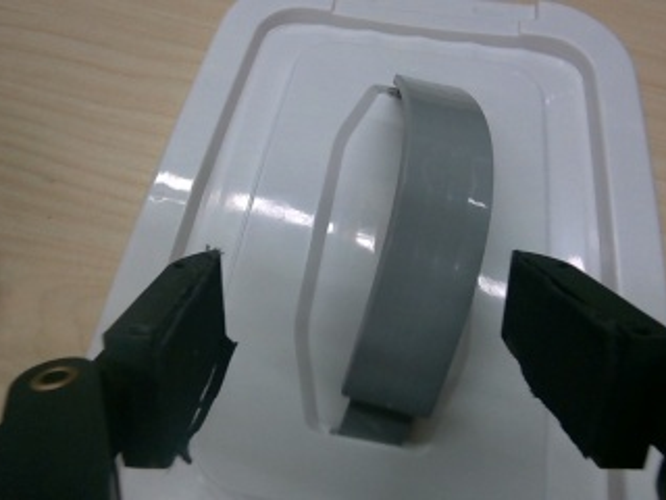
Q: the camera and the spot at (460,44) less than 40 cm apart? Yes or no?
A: yes
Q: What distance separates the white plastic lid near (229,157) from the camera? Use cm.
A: Depth: 16.6 cm.
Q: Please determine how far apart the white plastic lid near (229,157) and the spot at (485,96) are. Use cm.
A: About 10.3 cm apart.
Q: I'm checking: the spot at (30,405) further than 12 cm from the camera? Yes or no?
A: no
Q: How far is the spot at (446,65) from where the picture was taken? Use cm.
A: I'd estimate 18.6 cm.
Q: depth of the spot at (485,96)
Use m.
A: 0.179 m from the camera.
